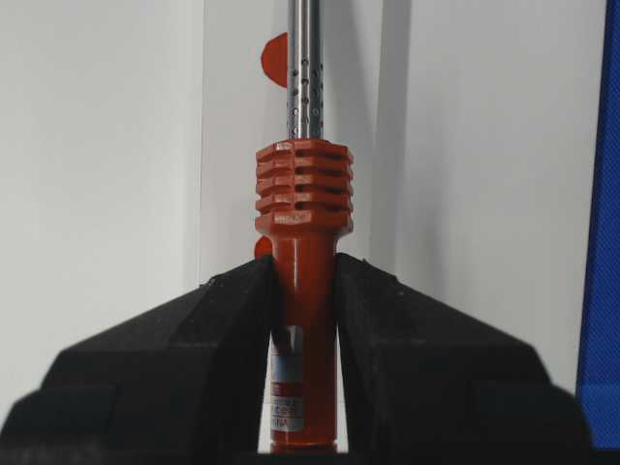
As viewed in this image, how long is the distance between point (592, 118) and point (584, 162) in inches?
0.63

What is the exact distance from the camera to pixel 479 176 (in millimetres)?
229

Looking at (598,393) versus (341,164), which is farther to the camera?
(598,393)

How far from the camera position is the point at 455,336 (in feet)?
0.285

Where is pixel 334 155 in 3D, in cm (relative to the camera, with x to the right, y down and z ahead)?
(0.7, -2.1, 15.5)

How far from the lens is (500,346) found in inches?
3.23

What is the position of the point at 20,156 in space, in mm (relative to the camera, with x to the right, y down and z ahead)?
(-97, -29, 214)

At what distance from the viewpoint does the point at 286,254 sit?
0.504 ft

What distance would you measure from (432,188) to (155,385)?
170 mm

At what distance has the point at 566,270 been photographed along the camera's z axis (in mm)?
236

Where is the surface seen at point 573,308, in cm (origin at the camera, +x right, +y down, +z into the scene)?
(10.1, 2.5, 23.8)

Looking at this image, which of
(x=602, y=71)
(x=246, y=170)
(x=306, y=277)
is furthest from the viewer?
(x=602, y=71)

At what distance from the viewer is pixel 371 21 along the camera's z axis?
0.204 metres

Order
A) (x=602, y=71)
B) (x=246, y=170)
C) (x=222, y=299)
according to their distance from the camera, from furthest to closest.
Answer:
(x=602, y=71), (x=246, y=170), (x=222, y=299)

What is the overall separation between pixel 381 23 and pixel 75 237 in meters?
0.127

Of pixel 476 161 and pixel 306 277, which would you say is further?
pixel 476 161

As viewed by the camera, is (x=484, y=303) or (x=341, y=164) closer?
(x=341, y=164)

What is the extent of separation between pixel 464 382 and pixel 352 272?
5.8cm

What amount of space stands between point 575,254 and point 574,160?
1.38 inches

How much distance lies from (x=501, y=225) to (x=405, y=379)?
168mm

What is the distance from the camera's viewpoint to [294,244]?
153 millimetres

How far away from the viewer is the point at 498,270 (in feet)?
0.767

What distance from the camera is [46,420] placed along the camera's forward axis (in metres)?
0.069
